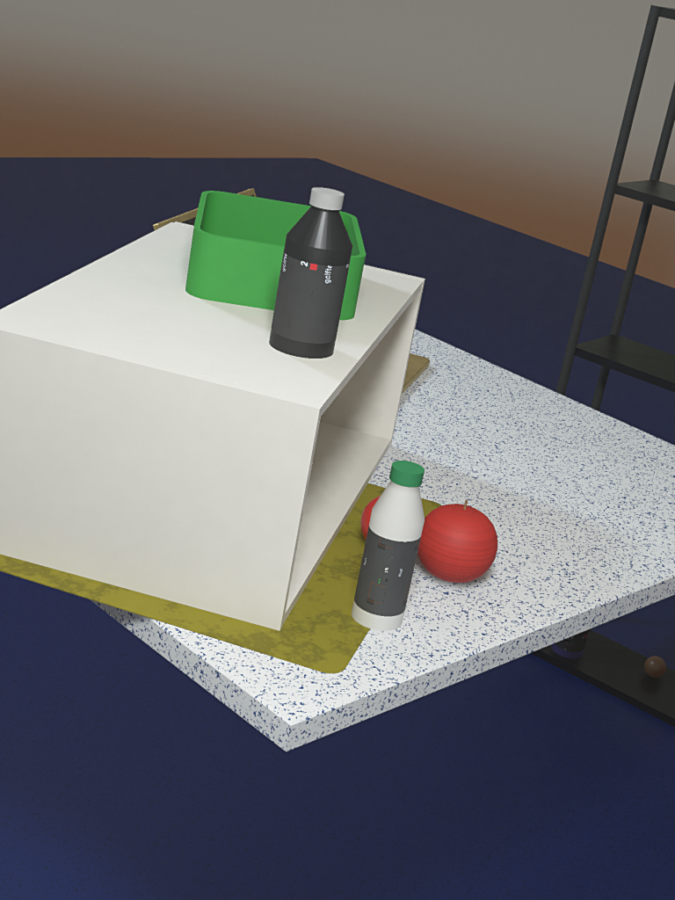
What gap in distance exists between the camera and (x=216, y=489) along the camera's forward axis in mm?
1207

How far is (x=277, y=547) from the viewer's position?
3.976 ft

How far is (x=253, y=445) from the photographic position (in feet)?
3.888

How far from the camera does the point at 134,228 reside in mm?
5448

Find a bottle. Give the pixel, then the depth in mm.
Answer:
(390, 550), 1241 mm

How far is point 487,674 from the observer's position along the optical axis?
8.788ft

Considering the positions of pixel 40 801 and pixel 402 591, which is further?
pixel 40 801

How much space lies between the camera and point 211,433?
119.1 cm

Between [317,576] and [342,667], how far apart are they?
0.550ft

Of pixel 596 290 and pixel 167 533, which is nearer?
pixel 167 533

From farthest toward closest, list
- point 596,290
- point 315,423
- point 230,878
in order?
point 596,290
point 230,878
point 315,423

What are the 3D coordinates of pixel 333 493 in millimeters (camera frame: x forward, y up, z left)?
(1518, -48, 4)

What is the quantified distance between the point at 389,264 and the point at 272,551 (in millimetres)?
4503

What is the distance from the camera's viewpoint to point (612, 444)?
1865 millimetres

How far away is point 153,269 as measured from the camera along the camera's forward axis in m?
1.472

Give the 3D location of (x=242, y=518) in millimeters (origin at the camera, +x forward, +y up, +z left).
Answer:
(1210, -60, 84)

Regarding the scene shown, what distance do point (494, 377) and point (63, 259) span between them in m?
3.100

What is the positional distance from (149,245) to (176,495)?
44.3 centimetres
